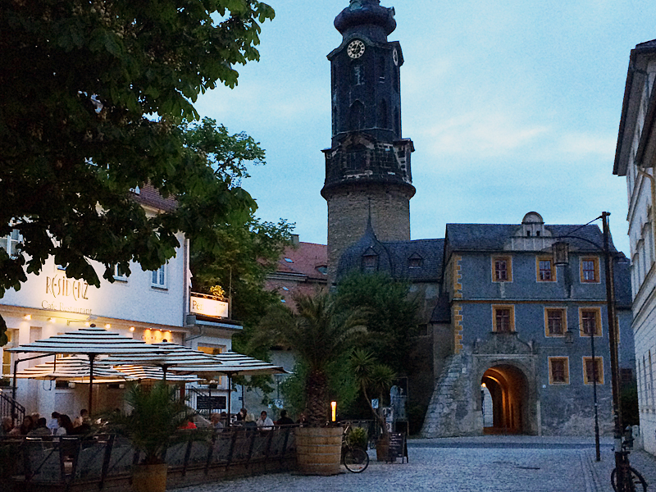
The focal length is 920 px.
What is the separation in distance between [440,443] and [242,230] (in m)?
12.9

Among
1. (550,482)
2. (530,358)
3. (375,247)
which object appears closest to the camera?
(550,482)

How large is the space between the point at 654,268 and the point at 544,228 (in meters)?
28.3

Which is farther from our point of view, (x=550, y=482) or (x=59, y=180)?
(x=550, y=482)

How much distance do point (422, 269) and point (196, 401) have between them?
29.9 meters

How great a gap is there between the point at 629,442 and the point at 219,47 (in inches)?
400

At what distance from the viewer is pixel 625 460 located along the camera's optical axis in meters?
14.5

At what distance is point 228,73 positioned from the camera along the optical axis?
9613mm

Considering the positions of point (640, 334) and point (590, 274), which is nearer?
point (640, 334)

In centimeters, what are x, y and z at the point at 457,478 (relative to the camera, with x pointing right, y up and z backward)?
(282, -508, -2019)

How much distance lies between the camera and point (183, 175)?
9.36m

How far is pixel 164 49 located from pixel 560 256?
13.1 metres

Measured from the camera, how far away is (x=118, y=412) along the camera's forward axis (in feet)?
53.0

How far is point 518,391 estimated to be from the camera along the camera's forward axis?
170 feet

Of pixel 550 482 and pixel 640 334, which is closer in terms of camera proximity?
pixel 550 482

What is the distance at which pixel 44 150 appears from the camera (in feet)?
28.9

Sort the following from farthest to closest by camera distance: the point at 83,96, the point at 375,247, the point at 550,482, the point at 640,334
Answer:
the point at 375,247
the point at 640,334
the point at 550,482
the point at 83,96

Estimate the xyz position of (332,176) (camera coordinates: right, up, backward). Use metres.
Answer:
(0.32, 4.89, -65.01)

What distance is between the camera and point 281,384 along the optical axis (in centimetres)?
3773

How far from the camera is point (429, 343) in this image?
5439 cm

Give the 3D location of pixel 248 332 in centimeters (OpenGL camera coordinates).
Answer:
(-326, -352, -3749)

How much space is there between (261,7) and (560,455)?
23.2 m

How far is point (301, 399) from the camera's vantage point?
94.9ft
